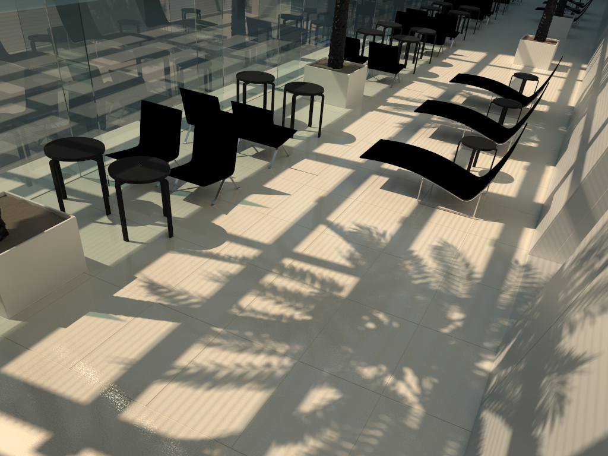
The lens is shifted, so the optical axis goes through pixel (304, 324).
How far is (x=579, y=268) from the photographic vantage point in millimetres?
3973

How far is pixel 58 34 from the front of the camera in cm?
609

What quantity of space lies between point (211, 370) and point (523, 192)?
6.07 meters

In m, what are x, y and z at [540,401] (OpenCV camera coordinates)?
(1.43, 0.47, 3.14)

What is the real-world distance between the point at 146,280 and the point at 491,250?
14.0 ft

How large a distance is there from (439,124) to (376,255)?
5.44 metres

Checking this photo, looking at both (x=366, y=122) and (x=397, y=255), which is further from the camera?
(x=366, y=122)

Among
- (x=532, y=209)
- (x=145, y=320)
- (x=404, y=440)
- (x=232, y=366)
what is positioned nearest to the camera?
(x=404, y=440)

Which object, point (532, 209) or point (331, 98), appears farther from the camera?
point (331, 98)

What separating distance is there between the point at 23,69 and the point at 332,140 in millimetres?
4938

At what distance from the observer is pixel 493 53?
16.1m

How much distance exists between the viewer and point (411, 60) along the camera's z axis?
14.4 meters

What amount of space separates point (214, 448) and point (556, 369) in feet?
8.08

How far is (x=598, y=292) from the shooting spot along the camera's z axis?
10.6 ft

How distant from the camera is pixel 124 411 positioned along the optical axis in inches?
164

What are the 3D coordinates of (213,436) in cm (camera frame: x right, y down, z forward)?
(-71, 87, 405)

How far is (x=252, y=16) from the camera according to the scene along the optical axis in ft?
31.5

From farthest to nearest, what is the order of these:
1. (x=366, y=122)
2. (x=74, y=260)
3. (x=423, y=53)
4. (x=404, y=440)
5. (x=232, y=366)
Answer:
(x=423, y=53), (x=366, y=122), (x=74, y=260), (x=232, y=366), (x=404, y=440)

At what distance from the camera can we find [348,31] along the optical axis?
12697mm

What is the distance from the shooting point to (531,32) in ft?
64.5

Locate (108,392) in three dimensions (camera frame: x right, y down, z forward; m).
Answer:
(-1.62, 0.57, 4.30)

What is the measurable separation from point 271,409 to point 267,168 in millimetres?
4876

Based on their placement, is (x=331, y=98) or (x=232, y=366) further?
(x=331, y=98)
